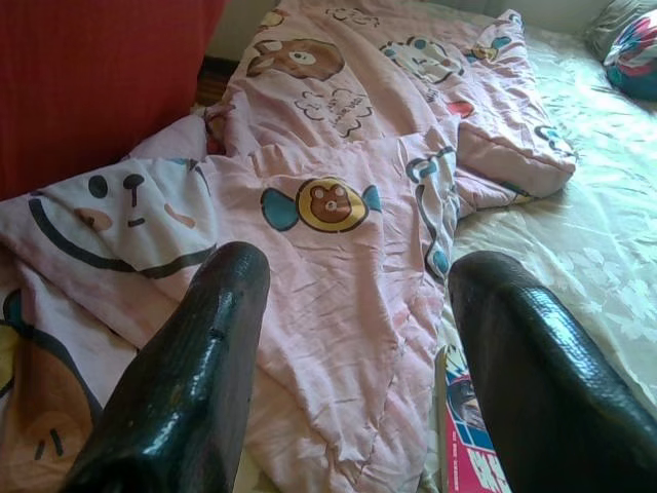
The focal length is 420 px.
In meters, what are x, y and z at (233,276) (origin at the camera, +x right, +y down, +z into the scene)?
(-0.019, 0.006, 0.084)

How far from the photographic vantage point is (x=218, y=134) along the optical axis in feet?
1.972

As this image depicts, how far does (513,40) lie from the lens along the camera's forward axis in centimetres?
103.2

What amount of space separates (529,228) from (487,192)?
0.282 feet

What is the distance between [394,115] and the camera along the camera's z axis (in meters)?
0.724

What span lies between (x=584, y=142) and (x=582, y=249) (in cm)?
36.0

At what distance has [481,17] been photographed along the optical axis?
1.210 m

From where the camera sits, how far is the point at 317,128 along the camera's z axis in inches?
25.71

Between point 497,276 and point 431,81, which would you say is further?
point 431,81

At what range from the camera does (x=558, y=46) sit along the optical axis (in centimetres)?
123.4

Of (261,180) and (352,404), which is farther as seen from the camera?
(261,180)

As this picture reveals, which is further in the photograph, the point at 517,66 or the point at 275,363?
the point at 517,66

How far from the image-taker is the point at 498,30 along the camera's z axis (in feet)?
3.513

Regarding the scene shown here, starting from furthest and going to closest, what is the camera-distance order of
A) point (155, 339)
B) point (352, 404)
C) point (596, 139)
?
point (596, 139)
point (352, 404)
point (155, 339)

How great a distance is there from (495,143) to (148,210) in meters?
0.518

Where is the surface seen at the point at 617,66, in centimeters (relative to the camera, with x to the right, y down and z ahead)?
(74.9, -46.3, 105.5)

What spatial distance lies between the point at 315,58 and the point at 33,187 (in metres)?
0.617

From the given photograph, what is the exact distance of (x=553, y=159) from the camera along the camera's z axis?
0.647 m

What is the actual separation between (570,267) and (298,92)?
1.702ft

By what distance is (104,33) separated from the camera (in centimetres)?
36.4

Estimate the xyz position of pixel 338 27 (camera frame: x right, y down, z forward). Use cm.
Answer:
(2.5, -50.8, 95.9)

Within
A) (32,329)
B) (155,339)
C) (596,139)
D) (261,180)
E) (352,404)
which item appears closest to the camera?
(155,339)

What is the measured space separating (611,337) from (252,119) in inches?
22.72
